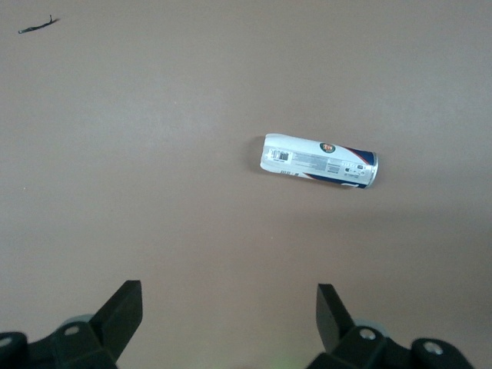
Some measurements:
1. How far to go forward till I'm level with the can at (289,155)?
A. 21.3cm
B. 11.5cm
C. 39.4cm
C.
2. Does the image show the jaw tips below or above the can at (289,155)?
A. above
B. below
B.
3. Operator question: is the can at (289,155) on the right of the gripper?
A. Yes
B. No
A.
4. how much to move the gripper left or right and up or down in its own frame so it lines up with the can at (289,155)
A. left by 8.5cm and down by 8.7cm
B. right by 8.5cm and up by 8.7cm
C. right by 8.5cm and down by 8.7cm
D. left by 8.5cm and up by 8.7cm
B.
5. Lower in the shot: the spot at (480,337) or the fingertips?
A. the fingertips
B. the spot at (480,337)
B.
